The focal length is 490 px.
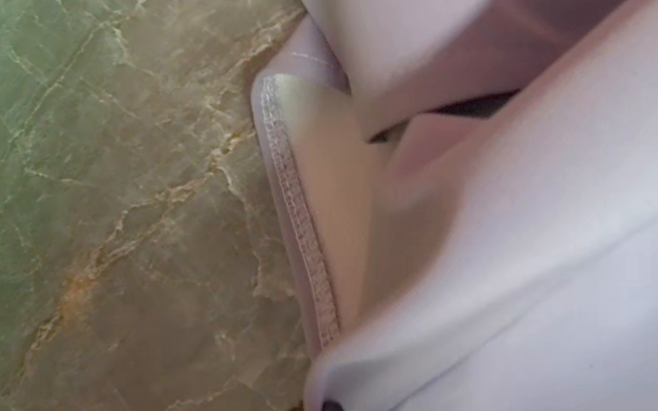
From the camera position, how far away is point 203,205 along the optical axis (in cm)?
15.6

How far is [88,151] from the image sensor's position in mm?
164

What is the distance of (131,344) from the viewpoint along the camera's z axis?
157 millimetres

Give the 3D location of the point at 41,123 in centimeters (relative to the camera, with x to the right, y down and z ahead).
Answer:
(-10.2, -2.8, 16.8)

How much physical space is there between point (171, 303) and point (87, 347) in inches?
1.24

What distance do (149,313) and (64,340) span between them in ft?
0.101

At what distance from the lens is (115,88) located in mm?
164

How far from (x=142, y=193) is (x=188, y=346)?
4.8 centimetres

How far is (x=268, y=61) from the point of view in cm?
15.6

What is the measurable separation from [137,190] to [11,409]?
0.254 feet

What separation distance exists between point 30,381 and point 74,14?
0.118m

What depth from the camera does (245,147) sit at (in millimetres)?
155

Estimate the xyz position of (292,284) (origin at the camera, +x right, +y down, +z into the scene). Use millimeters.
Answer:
(-11, 22, 150)

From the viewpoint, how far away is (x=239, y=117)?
0.156m

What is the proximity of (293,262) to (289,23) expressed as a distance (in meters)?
0.072

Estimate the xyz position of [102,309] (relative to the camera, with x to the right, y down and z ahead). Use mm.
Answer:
(-74, 31, 160)

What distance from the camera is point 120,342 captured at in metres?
0.158

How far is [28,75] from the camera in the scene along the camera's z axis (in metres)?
0.170
